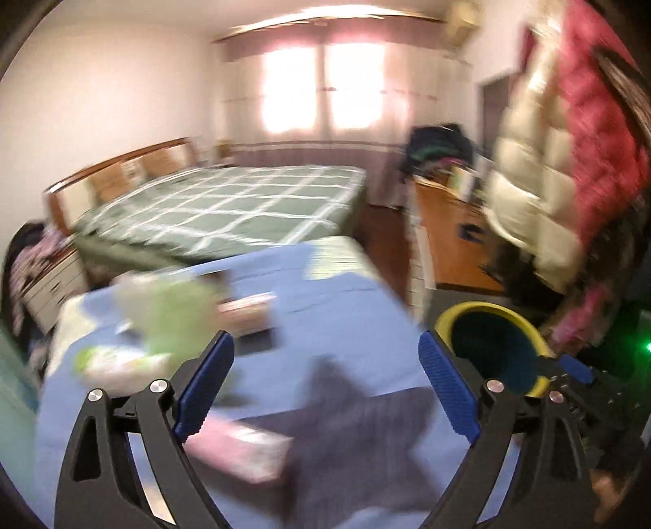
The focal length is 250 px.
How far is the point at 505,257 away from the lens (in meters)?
0.643

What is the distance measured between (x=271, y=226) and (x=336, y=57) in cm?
265.1

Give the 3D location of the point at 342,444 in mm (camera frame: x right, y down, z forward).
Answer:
(19, 168, 195)

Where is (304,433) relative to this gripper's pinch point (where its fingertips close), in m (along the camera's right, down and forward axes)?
(-0.018, 0.126, 0.075)

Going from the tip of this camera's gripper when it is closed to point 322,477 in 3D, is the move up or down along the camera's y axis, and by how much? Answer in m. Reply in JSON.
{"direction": "down", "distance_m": 0.153}

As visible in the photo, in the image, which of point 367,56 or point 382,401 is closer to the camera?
point 382,401

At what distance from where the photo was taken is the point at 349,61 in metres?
2.206

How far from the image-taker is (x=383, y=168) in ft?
8.982

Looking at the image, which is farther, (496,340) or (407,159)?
(407,159)

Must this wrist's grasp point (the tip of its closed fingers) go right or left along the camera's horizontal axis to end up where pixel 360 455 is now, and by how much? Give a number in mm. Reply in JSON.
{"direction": "right", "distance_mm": 35}

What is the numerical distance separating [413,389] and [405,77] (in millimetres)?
3129

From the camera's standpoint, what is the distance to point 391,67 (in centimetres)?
212.6

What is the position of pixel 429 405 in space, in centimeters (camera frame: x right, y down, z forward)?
(11.6, 14.9, 22.5)

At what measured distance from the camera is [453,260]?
0.821m

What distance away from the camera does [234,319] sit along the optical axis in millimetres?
286

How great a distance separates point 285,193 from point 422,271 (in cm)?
99.6

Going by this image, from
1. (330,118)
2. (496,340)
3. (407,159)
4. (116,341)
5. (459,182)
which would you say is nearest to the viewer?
(116,341)

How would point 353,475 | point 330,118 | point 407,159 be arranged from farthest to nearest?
point 330,118, point 407,159, point 353,475

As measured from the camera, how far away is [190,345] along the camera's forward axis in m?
0.232

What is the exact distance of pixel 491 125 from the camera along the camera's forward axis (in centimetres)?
116.4

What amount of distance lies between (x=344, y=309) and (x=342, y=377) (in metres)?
0.114

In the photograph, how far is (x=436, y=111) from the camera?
2.366m

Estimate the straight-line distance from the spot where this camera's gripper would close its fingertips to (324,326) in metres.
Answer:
0.204

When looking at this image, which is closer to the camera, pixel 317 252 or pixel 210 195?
pixel 317 252

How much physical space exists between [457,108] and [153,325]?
3.333m

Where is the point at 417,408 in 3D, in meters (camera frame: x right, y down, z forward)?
(0.101, 0.149, 0.223)

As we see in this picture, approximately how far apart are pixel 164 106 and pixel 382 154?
2.706 m
